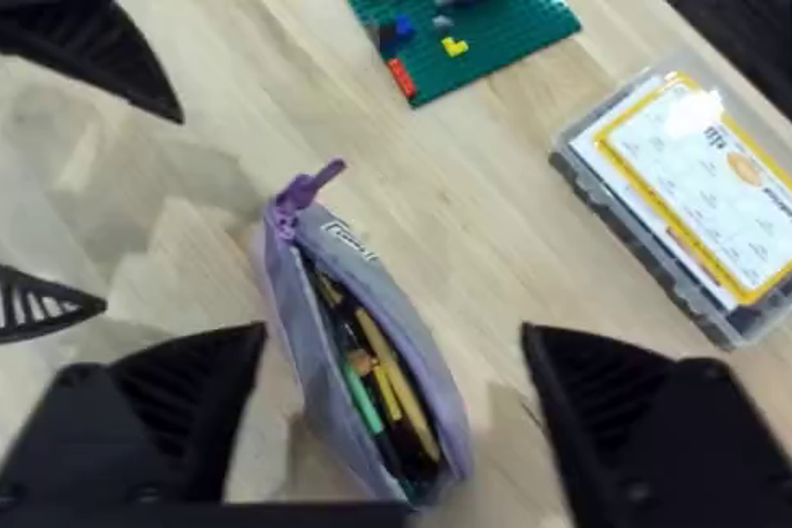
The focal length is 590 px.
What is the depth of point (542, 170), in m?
0.460
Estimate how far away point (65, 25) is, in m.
0.260
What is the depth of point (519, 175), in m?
0.459
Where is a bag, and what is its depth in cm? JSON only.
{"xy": [385, 410], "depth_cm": 38.1}
